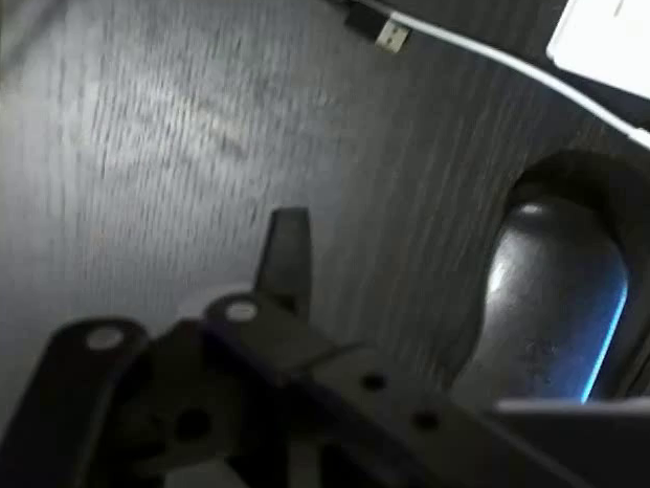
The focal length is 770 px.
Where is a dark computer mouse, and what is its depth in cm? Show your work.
Pixel: (558, 265)
Edges: (486, 291), (614, 329)
Apparent span = sqrt((614 - 486)^2 + (329 - 291)^2) = 134 px
Physical span ≈ 7.2 cm
Depth = focal length * physical span / apparent span = 770 * 7.2 / 134 = 41.4 cm
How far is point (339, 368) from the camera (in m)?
0.094
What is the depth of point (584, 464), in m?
0.087
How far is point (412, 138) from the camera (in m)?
0.400
